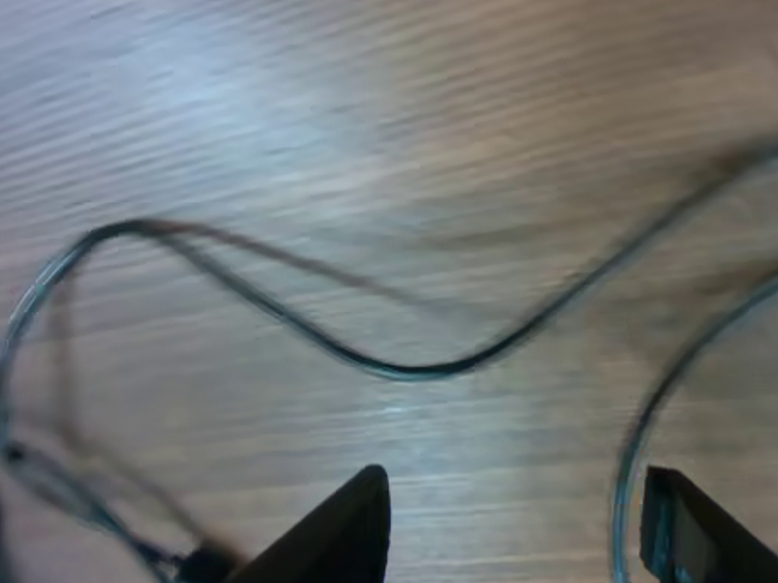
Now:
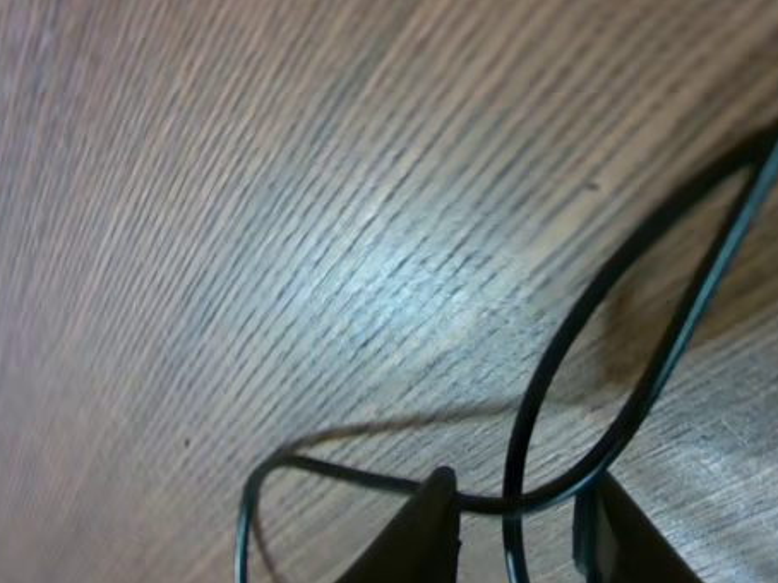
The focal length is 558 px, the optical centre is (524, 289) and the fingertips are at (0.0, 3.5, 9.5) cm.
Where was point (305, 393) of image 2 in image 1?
[188, 165]
